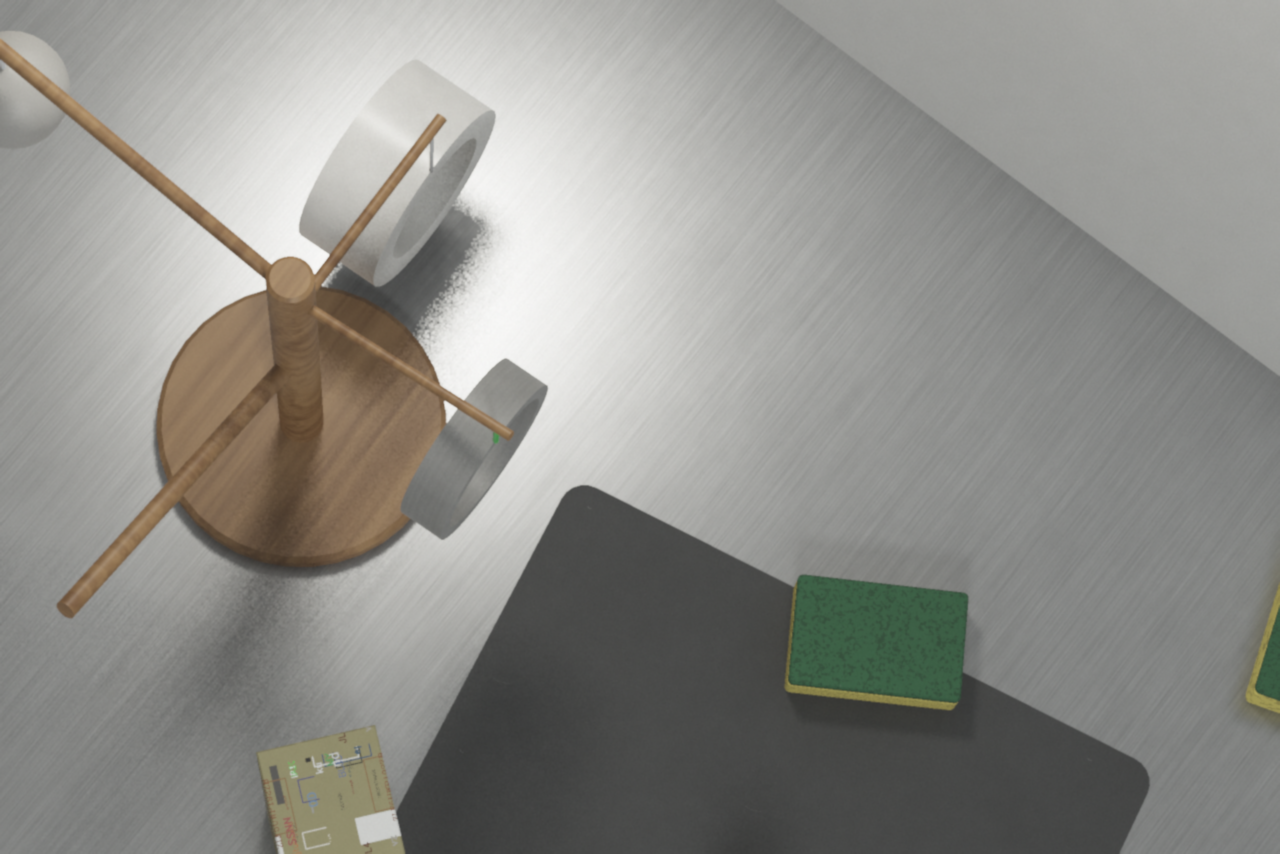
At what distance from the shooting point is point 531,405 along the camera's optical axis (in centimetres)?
192.6

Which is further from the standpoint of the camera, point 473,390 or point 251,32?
point 251,32

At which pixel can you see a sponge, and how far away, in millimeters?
[876,642], 2066 millimeters

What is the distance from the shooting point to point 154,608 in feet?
6.800

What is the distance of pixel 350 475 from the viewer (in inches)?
82.07

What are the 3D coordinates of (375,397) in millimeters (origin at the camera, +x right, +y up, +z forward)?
(-143, 16, 2097)

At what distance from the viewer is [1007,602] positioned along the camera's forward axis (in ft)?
6.899

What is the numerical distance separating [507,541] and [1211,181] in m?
0.422

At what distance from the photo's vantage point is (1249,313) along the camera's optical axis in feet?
6.900

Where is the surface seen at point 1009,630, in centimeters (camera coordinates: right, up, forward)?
(20.0, -11.0, 209.9)

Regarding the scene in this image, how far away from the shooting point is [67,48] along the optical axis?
2.154 metres

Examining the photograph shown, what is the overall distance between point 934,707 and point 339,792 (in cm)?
36.0

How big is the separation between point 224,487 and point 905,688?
0.379 metres

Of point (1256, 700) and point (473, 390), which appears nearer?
point (473, 390)

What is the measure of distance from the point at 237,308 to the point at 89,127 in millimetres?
288

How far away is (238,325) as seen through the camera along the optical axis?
210.3 cm

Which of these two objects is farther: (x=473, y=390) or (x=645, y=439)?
(x=645, y=439)

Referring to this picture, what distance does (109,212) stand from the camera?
213.0cm
